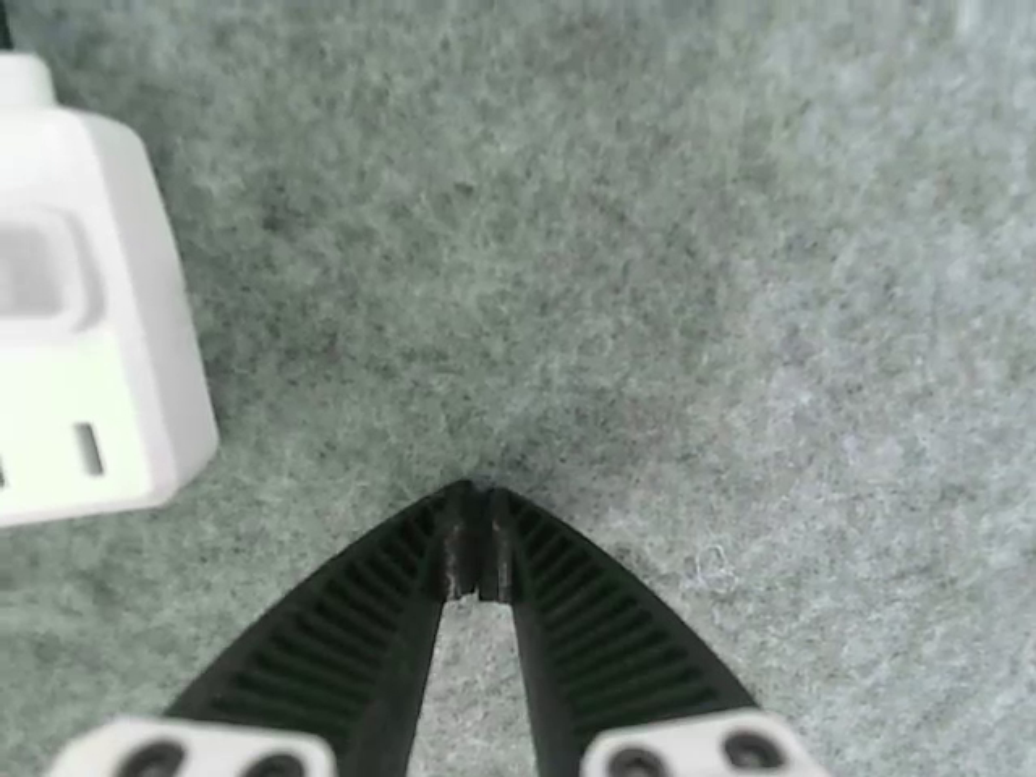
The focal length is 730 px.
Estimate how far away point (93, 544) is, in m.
0.138
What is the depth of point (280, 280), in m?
0.131
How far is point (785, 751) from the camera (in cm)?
7.5
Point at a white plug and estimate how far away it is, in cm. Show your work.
Location: (106, 405)
Endpoints: (109, 120), (109, 510)
Apparent size = 510 - 120 = 390 px
Real size: about 5.7 cm
Distance from the camera = focal length * real size / apparent size = 730 * 5.7 / 390 = 10.7 cm
